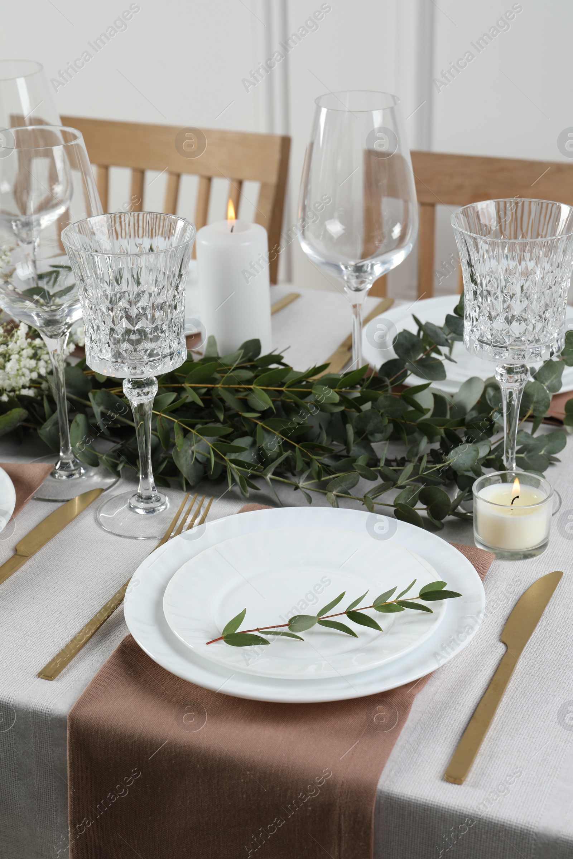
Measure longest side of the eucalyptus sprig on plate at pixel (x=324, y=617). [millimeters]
172 mm
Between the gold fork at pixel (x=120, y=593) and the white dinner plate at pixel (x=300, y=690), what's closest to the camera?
the white dinner plate
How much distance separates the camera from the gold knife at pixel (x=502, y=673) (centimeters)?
84.5 cm
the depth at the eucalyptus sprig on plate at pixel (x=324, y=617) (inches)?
34.1 in
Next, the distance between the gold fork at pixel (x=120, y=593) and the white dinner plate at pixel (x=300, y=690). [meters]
0.197 m
